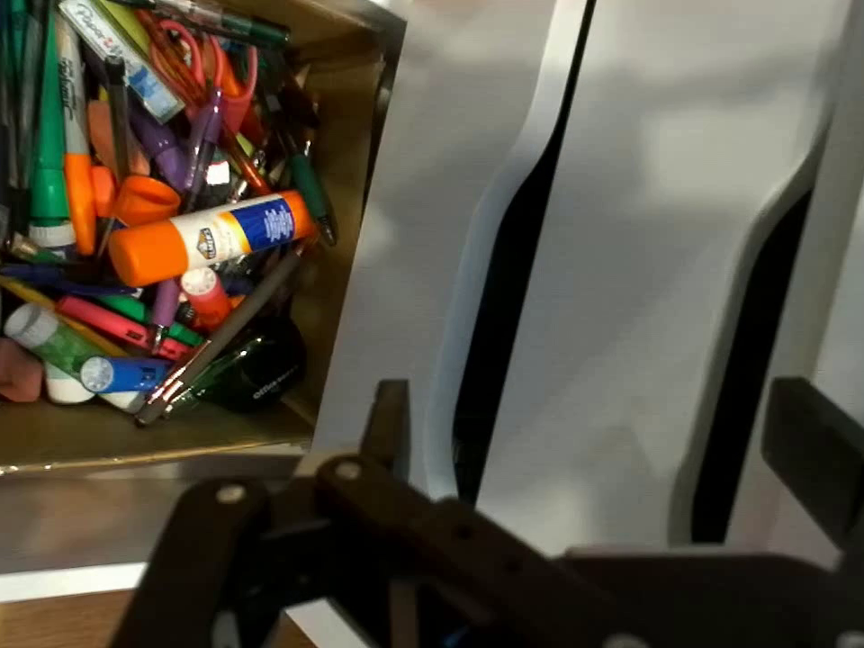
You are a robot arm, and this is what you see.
Camera-to-glue stick range?
12.8 inches

Which is closer to where the photo was taken from, the cardboard box or the top drawer?
the top drawer

The glue stick, length end to end?
4.0 inches

Please check if the glue stick's width goes beyond 0.46 inches. Reply YES or NO.
YES

